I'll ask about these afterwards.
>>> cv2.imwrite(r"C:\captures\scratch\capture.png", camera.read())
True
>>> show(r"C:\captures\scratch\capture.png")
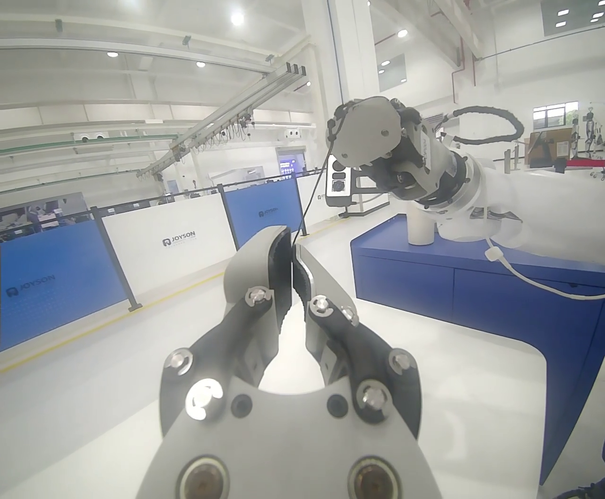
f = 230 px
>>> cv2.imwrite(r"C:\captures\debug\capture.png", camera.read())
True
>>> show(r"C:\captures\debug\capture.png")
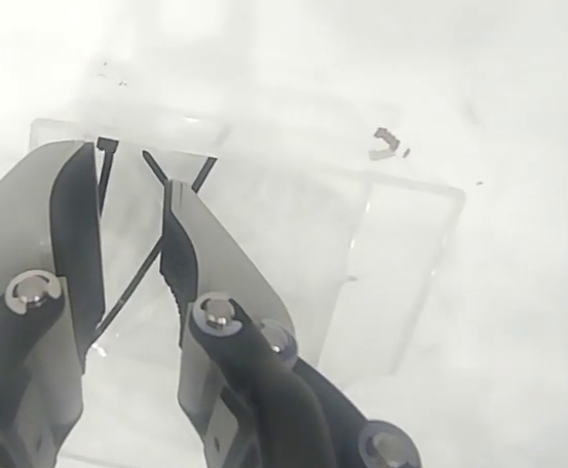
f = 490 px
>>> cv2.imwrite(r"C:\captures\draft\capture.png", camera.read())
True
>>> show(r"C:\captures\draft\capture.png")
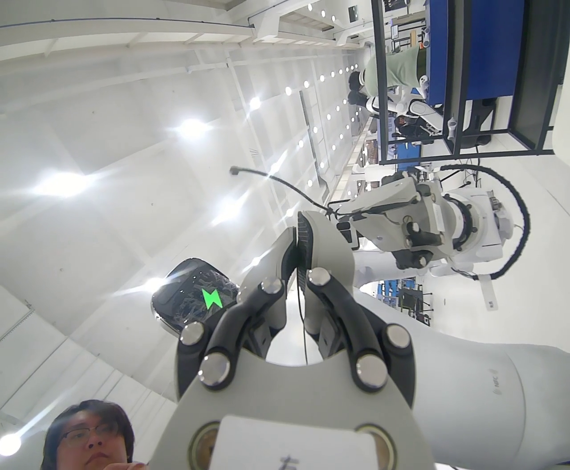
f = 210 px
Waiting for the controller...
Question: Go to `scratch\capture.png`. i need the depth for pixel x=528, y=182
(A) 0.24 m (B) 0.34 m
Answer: (A) 0.24 m

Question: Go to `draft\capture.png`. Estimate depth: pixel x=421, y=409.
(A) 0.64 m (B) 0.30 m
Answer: (B) 0.30 m

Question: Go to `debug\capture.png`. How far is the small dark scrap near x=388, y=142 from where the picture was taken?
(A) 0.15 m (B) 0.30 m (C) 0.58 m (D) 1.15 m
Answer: (A) 0.15 m

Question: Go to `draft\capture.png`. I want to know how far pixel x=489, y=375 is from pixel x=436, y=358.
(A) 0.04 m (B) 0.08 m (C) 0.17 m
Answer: (B) 0.08 m

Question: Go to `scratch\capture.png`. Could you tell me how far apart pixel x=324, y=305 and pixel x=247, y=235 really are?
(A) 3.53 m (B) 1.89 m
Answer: (A) 3.53 m

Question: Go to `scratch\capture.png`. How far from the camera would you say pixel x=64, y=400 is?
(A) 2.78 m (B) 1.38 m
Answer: (B) 1.38 m

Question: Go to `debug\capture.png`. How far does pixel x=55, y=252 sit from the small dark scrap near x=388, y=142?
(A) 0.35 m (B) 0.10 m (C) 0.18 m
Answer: (B) 0.10 m

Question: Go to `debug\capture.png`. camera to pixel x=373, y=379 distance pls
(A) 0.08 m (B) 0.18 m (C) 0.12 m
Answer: (B) 0.18 m

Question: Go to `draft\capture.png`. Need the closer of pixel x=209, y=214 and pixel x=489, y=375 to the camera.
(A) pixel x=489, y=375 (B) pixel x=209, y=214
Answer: (A) pixel x=489, y=375

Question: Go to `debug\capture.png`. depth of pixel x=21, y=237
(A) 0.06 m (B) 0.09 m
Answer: (B) 0.09 m

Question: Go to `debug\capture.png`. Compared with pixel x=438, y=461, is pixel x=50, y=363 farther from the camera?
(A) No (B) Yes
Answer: (A) No

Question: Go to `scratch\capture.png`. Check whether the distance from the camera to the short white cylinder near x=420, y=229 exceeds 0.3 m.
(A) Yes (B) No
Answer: (A) Yes

